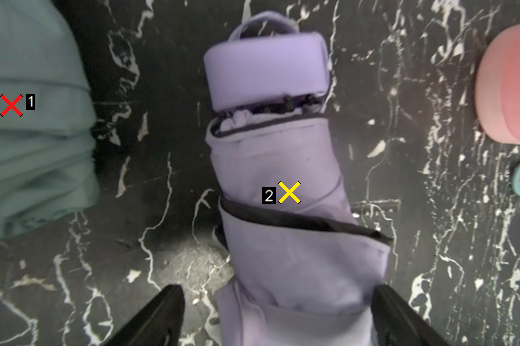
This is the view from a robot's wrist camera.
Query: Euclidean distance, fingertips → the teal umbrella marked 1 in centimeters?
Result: 9.8
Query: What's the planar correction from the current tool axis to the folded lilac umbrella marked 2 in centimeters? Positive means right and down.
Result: (+0.3, -4.0)
